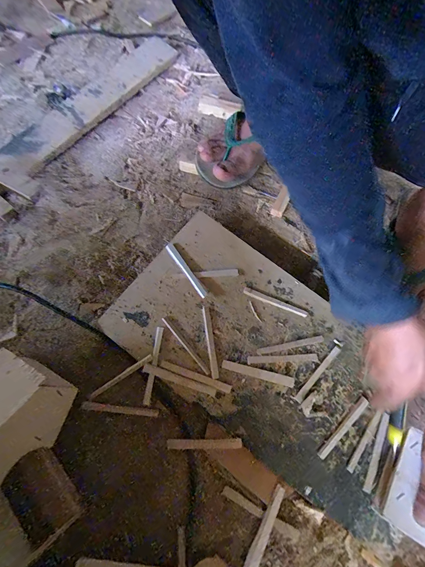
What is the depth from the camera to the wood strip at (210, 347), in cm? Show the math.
Opposite edges: (205, 305), (215, 379)
Physical size across the view ≈ 9.6 cm
Size in the image = sqrt((215 - 205)^2 + (379 - 305)^2) = 75 px
Focal length ≈ 290 px
Distance = focal length * physical size / size in the image = 290 * 9.6 / 75 = 37.1 cm
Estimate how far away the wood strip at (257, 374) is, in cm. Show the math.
Opposite edges: (221, 363), (294, 383)
Physical size across the view ≈ 9.5 cm
Size in the image = sqrt((294 - 221)^2 + (383 - 363)^2) = 76 px
Distance = focal length * physical size / size in the image = 290 * 9.5 / 76 = 36.2 cm
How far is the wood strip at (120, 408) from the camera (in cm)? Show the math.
Opposite edges: (81, 405), (159, 414)
Physical size across the view ≈ 9.4 cm
Size in the image = sqrt((159 - 81)^2 + (414 - 405)^2) = 79 px
Distance = focal length * physical size / size in the image = 290 * 9.4 / 79 = 34.5 cm
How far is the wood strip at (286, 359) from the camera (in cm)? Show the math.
Opposite edges: (246, 360), (317, 357)
Physical size across the view ≈ 9.2 cm
Size in the image = sqrt((317 - 246)^2 + (360 - 357)^2) = 71 px
Distance = focal length * physical size / size in the image = 290 * 9.2 / 71 = 37.6 cm
